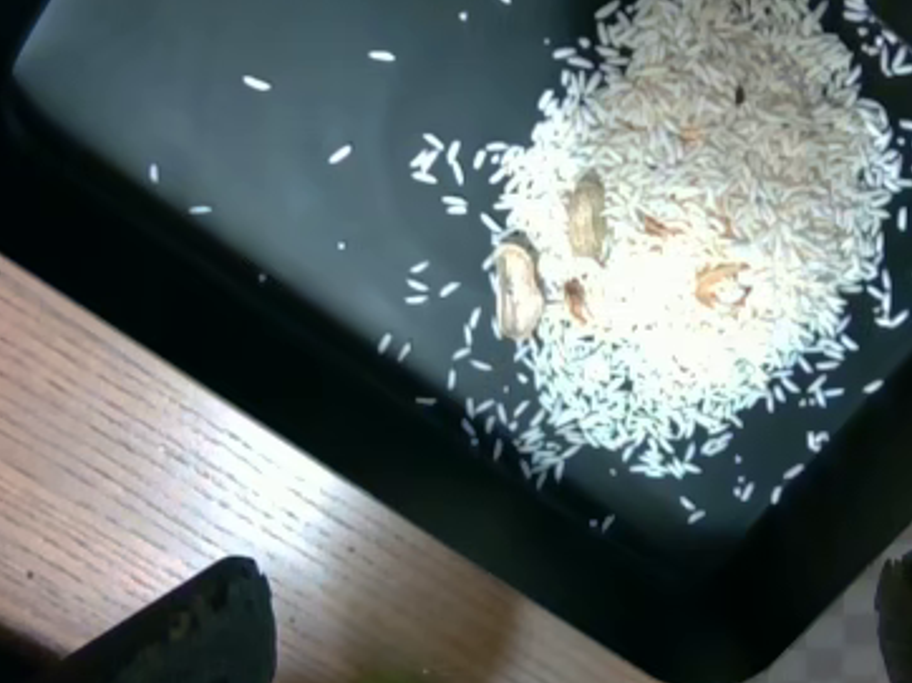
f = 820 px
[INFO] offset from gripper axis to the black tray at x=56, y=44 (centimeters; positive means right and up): [-13, 4]
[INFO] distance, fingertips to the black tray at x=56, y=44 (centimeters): 21
